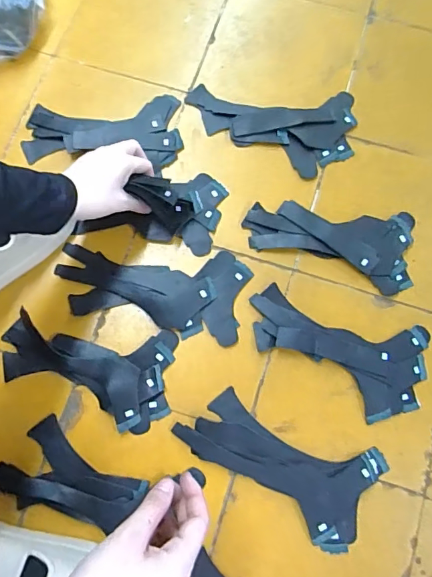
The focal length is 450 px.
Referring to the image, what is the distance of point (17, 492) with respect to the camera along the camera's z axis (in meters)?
0.48

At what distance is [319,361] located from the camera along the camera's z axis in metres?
0.52

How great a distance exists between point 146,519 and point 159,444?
0.555 ft

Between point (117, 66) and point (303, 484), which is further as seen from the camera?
point (117, 66)

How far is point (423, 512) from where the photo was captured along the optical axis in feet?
1.57

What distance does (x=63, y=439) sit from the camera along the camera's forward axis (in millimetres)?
502

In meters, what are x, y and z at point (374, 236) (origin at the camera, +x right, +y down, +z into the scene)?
(0.191, -0.063, 0.547)

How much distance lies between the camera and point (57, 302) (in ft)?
1.78

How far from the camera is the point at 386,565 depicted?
0.47 m

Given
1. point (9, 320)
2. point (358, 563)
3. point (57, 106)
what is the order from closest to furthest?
1. point (358, 563)
2. point (9, 320)
3. point (57, 106)

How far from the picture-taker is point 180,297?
0.54m

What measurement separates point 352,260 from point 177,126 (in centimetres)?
28.5

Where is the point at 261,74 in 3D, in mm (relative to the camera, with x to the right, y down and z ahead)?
(62, -289, 613)

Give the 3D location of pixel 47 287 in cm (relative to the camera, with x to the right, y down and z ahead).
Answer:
(-20.3, -0.1, 54.8)

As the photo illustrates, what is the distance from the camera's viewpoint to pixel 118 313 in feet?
1.77

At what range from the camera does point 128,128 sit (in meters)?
0.59

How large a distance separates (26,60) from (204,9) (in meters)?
0.26

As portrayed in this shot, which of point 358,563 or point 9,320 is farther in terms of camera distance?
point 9,320

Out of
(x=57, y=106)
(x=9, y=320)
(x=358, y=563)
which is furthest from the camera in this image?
(x=57, y=106)

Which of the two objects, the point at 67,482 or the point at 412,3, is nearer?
the point at 67,482

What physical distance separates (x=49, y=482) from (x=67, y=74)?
0.52 metres

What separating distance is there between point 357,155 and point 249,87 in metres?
0.17

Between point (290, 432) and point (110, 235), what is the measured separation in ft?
1.04
